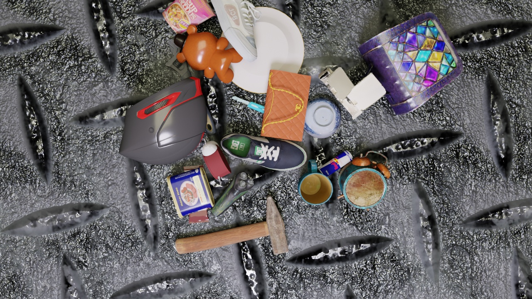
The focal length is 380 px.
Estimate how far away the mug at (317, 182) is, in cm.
100.1
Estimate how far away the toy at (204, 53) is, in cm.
97.6
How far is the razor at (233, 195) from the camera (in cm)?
102.0
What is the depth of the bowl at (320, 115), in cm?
101.9
